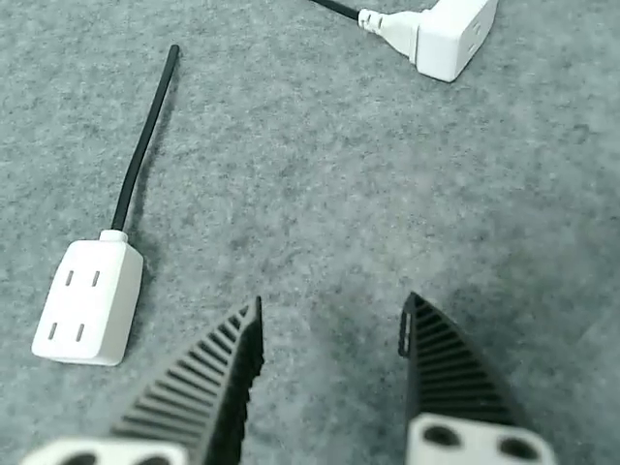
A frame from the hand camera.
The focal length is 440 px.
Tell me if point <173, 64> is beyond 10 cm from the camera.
Yes.
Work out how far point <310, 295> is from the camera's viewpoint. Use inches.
6.5 in.
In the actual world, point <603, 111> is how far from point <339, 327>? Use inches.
5.3 in.
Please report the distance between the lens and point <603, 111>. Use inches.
6.8 in.
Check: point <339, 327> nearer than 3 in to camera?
No.
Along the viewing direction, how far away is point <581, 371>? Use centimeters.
13.7 cm.
